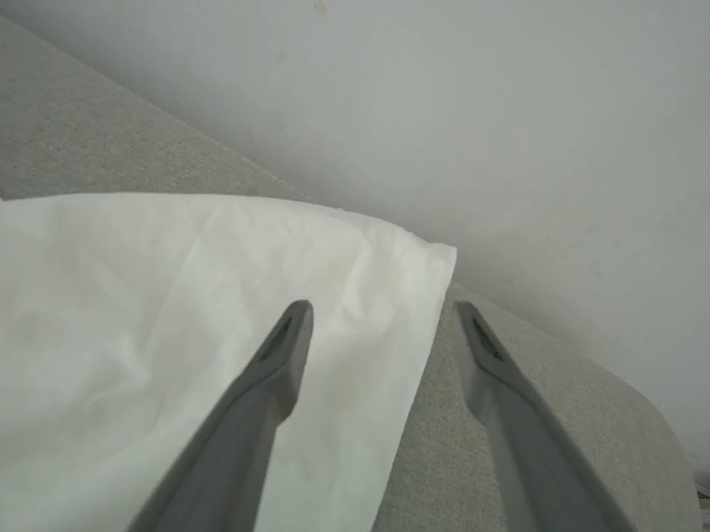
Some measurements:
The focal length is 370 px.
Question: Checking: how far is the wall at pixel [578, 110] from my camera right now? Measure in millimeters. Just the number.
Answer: 225

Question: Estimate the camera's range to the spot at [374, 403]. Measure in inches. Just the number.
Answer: 7.4

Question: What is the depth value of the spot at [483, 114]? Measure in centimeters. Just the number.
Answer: 25.1

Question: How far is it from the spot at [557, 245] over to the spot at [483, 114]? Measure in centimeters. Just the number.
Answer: 14.7

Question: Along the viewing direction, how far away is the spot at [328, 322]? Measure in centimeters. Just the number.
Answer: 19.7

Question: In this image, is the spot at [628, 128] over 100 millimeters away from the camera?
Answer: yes

